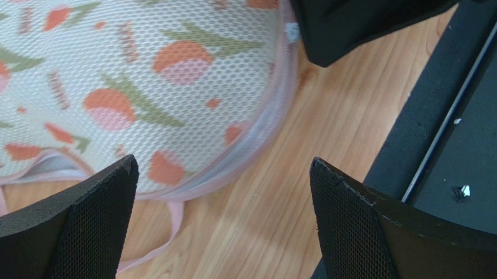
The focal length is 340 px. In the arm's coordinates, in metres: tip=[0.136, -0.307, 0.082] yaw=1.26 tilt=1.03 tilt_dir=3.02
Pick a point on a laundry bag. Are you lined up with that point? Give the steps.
Laundry bag: at (88, 50)
Where the gripper would land, going straight down: (245, 167)
Offset right in the image ~ -0.078 m
Offset up in the image ~ 0.062 m
Image right, in the arm's axes = (cos(yaw), sin(yaw)) = (cos(1.26), sin(1.26)) = (0.306, 0.952)
Image up, in the arm's axes = (-sin(yaw), cos(yaw)) = (-0.952, 0.306)
Move = offset right * image right + offset up * image up = -0.078 * (0.306, 0.952) + 0.062 * (-0.952, 0.306) = (-0.083, -0.055) m
New position = tip + move = (0.136, -0.307) + (-0.083, -0.055) = (0.053, -0.362) m
Distance to move = sqrt((-0.083)**2 + (-0.055)**2) = 0.100 m
Lined up (within 0.02 m)? 0.100 >= 0.02, so no
